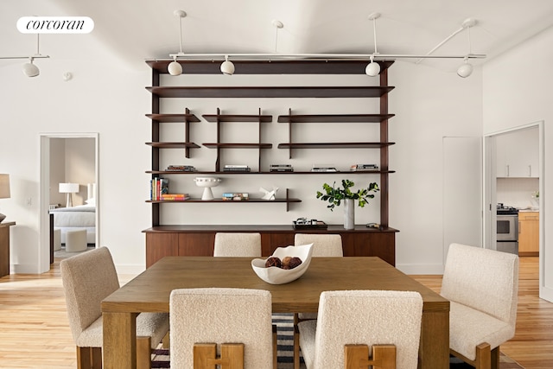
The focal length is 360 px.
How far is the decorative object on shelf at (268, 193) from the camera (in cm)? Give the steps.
Opposite edges: (259, 189), (278, 189)
Real size ~ 25.0 cm
Apparent size = 278 - 259 = 19 px
Distance = focal length * real size / apparent size = 360 * 25.0 / 19 = 473.7 cm
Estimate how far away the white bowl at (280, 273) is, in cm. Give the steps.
Opposite edges: (251, 265), (311, 257)
Real size ~ 33.2 cm
Apparent size = sqrt((311 - 251)**2 + (265 - 257)**2) = 61 px
Distance = focal length * real size / apparent size = 360 * 33.2 / 61 = 195.9 cm
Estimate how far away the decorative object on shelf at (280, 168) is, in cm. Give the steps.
Opposite edges: (269, 168), (293, 168)
Real size ~ 30.6 cm
Apparent size = 293 - 269 = 24 px
Distance = focal length * real size / apparent size = 360 * 30.6 / 24 = 459.0 cm
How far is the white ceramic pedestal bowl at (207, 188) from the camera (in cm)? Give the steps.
Opposite edges: (194, 181), (221, 181)
Real size ~ 35.7 cm
Apparent size = 221 - 194 = 27 px
Distance = focal length * real size / apparent size = 360 * 35.7 / 27 = 476.0 cm
